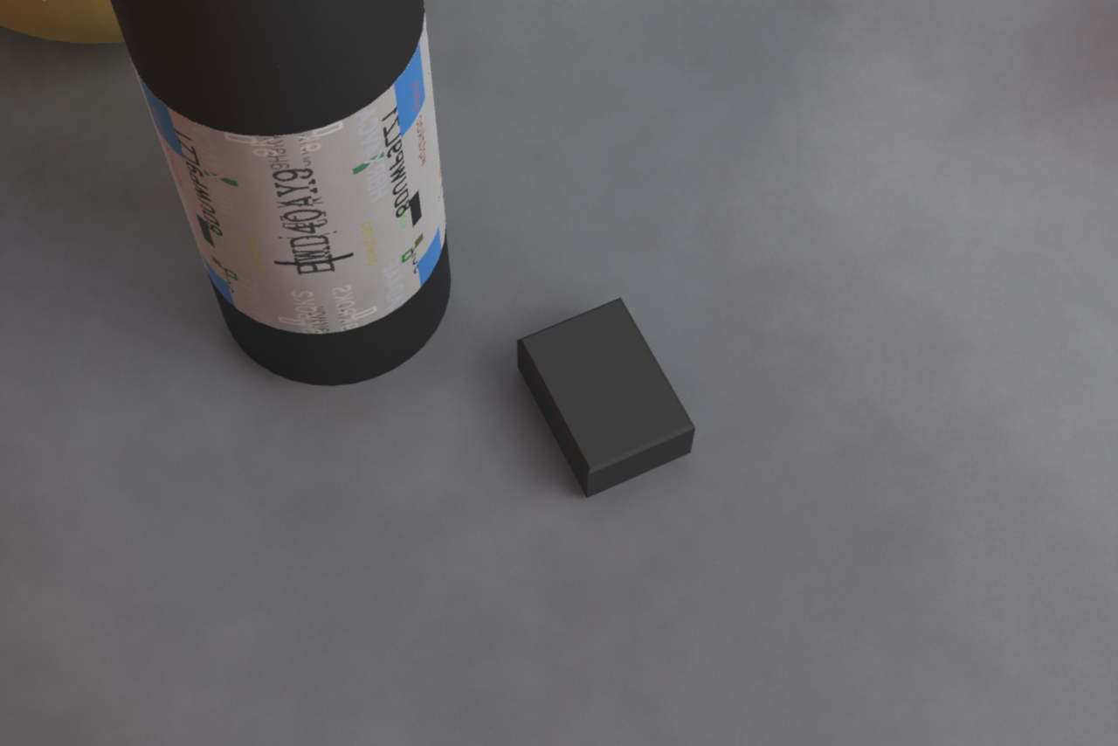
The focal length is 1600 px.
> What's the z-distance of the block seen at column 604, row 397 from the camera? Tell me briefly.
56.2 centimetres.
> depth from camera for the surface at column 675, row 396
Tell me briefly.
Somewhere near 56.3 centimetres.
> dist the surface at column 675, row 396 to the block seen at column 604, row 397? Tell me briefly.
~2.5 centimetres
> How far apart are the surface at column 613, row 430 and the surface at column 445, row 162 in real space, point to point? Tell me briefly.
Around 14.6 centimetres, point to point.
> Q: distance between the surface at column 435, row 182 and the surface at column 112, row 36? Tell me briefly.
16.3 centimetres or so.
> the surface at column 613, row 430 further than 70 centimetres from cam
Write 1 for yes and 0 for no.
0
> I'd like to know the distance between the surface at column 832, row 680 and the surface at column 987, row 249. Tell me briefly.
Straight line: 18.7 centimetres.
